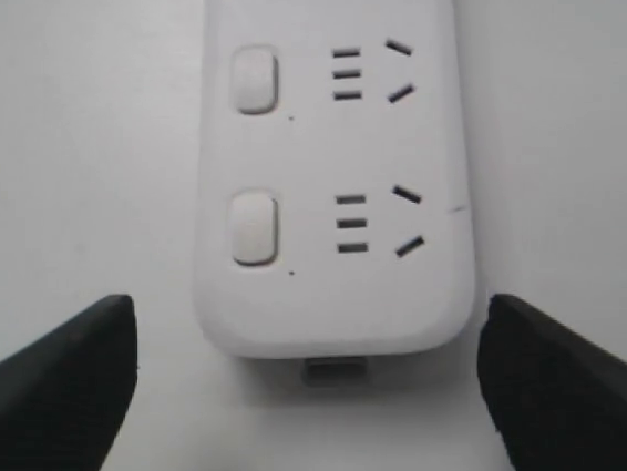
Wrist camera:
the spot at pixel column 75, row 200 camera range - 175 millimetres
more distant of the spot at pixel column 461, row 40 / the spot at pixel column 357, row 242 - the spot at pixel column 461, row 40
depth of the spot at pixel column 150, row 18 - 188 millimetres
